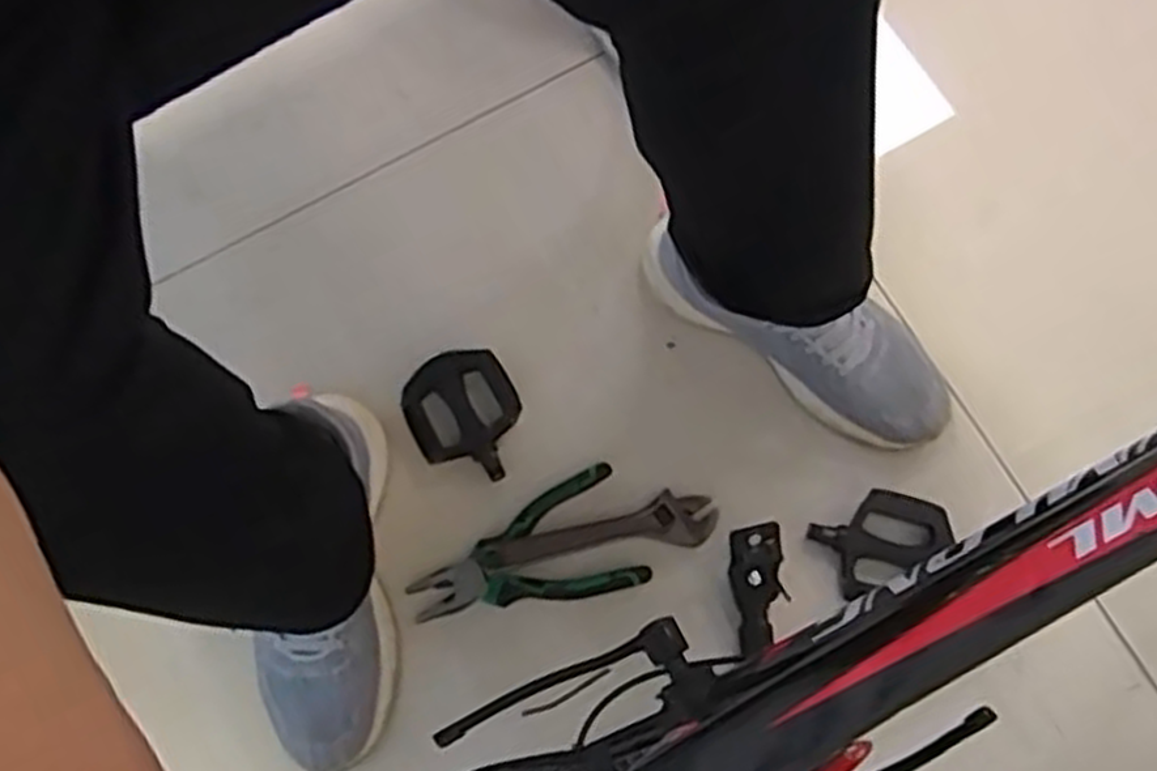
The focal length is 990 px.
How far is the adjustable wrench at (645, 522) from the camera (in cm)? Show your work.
Edge pixels: (472, 551), (716, 522)
True size across the line of sight ≈ 19.9 cm
Apparent size = √((716 - 472)² + (551 - 522)²) = 246 px
Depth = focal length × true size / apparent size = 990 × 19.9 / 246 = 80.1 cm
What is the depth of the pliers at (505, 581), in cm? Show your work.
Edge pixels: (417, 621), (611, 466)
True size across the line of sight ≈ 19.9 cm
Apparent size = √((611 - 417)² + (621 - 466)²) = 248 px
Depth = focal length × true size / apparent size = 990 × 19.9 / 248 = 79.4 cm
